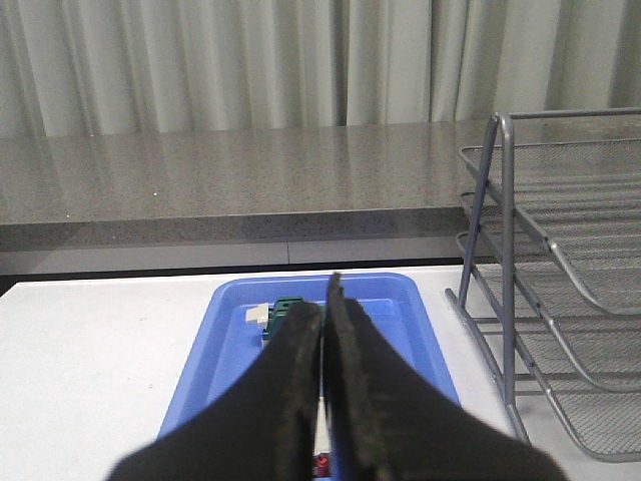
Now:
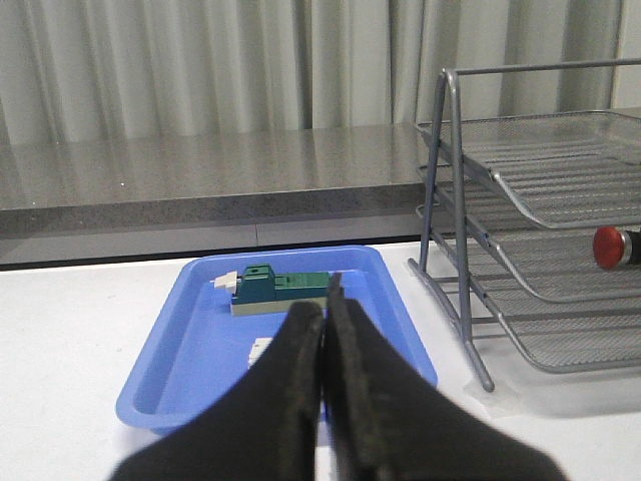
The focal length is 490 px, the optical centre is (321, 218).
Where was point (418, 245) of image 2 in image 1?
[456, 271]
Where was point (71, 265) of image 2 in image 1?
[104, 276]
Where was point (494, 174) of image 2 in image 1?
[551, 244]
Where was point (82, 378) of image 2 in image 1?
[114, 417]
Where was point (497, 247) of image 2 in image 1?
[550, 321]
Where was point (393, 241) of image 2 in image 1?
[429, 263]
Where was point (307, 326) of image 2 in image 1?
on the gripper
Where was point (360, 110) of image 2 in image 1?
[396, 108]
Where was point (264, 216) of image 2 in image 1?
[297, 236]
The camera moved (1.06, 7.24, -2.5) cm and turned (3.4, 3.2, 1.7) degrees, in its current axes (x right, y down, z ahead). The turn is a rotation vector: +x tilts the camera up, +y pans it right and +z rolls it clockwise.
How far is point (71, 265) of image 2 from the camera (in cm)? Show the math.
Match in image 1: (104, 276)
Lens distortion: small
Without the rotation = (104, 276) rotated by (-3.4, -3.2, -1.7) degrees = (70, 315)
Disparity in y = 315 - 265 = 50 px
Pixels from centre = 315 - 218 = 97 px
Depth = (focal length × move down - pixels from centre × move ahead) / disparity = (490 × 7.24 - 97 × (-2.5)) / 50 = (3547.6 - (-242.5)) / 50 = 3790.1 / 50 = 75.8 cm
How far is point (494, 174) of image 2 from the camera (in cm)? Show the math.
Match in image 1: (551, 244)
Lens distortion: small
Without the rotation = (551, 244) rotated by (-3.4, -3.2, -1.7) degrees = (520, 266)
Disparity in y = 266 - 174 = 92 px
Pixels from centre = 266 - 218 = 48 px
Depth = (focal length × move down - pixels from centre × move ahead) / disparity = (490 × 7.24 - 48 × (-2.5)) / 92 = (3547.6 - (-120)) / 92 = 3667.6 / 92 = 39.9 cm
